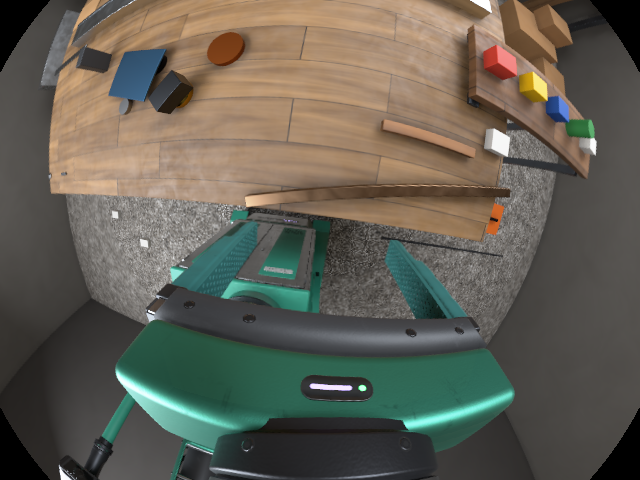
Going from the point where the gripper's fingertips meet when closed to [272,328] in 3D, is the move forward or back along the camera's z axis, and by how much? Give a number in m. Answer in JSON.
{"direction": "back", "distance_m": 0.142}

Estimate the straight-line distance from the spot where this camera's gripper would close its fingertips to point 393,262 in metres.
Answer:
0.069

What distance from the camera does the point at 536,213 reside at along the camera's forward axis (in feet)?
3.861

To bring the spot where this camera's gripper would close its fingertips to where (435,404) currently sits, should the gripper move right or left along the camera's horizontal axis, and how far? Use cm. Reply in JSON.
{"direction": "right", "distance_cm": 2.8}

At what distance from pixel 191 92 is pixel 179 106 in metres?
0.040

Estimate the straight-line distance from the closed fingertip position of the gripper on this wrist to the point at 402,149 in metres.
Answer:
0.304

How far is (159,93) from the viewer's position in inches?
11.14

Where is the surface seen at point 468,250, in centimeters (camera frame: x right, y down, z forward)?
(105.2, 7.4, 129.4)

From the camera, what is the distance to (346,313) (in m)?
1.492

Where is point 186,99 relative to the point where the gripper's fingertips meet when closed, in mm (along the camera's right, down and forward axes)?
(-289, -303, 127)

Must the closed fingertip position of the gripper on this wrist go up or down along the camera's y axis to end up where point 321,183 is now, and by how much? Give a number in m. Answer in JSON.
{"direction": "up", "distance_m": 0.113}

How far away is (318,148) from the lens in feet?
1.291

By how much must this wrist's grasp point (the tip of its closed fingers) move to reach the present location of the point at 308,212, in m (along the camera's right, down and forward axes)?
(-0.027, -0.058, 0.231)

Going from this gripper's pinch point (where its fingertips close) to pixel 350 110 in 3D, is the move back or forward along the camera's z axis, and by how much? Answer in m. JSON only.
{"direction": "forward", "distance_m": 0.156}

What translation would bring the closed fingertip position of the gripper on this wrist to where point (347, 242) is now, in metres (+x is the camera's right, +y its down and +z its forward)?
(0.162, 0.013, 1.089)

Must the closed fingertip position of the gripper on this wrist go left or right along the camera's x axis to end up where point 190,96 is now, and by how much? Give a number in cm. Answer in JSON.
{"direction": "left", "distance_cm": 28.4}

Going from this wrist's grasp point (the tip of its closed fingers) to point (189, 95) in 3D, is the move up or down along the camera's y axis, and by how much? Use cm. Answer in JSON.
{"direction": "up", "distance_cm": 31.2}

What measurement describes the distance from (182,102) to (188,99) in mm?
15

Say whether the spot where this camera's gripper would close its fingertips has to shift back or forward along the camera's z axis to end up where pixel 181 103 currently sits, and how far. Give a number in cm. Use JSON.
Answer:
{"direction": "forward", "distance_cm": 12.8}
